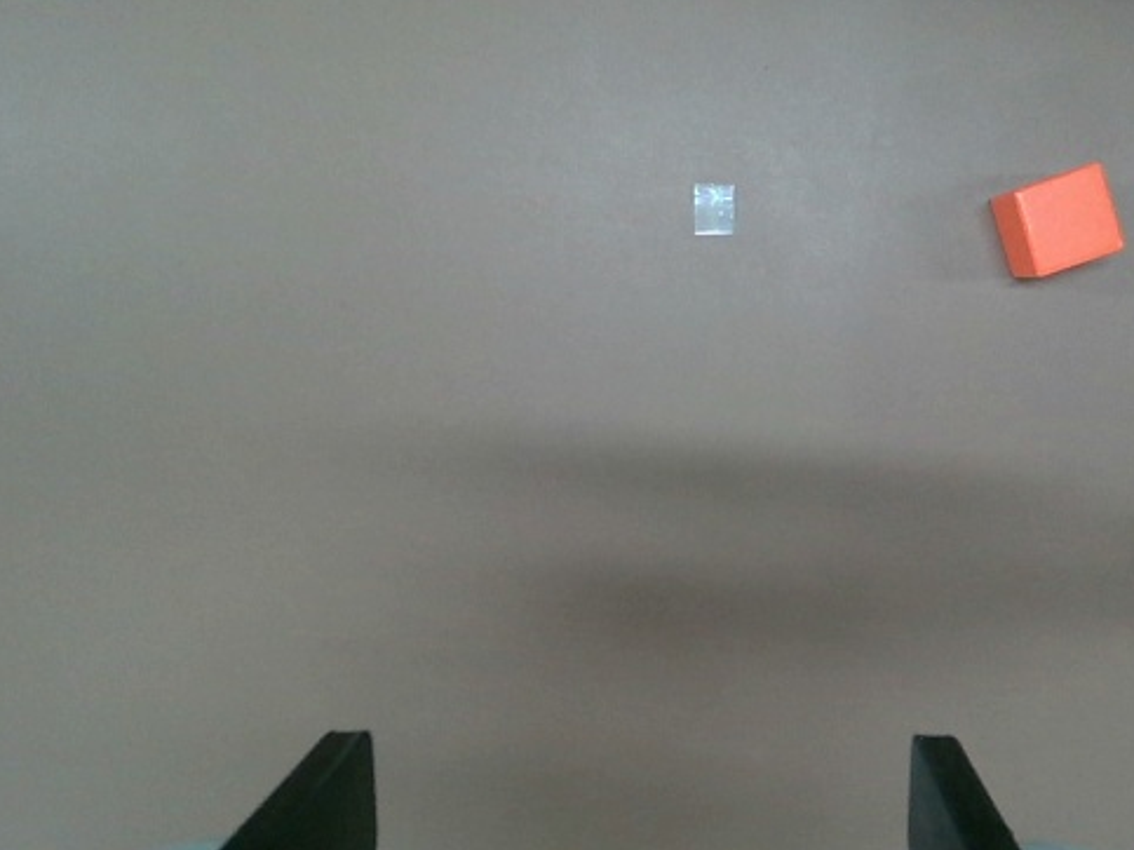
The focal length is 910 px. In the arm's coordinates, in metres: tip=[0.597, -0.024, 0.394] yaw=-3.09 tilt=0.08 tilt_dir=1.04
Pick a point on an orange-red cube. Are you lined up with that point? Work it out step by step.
Orange-red cube: at (1057, 224)
Where the gripper would land: (715, 410)
Error right in the picture ≈ 0.189 m
Error up in the picture ≈ 0.107 m
Picture right, in the arm's axes = (cos(yaw), sin(yaw)) = (cos(-3.09), sin(-3.09)) = (-0.999, -0.052)
Picture up, in the arm's axes = (-sin(yaw), cos(yaw)) = (0.052, -0.999)
Move = error right · picture right + error up · picture up = 0.189 · (-0.999, -0.052) + 0.107 · (0.052, -0.999) = (-0.183, -0.117) m
New position = tip + move = (0.597, -0.024) + (-0.183, -0.117) = (0.414, -0.141) m
Length of the move = √((-0.183)² + (-0.117)²) = 0.217 m
Lined up (within 0.02 m)? 0.217 ≥ 0.02, so no
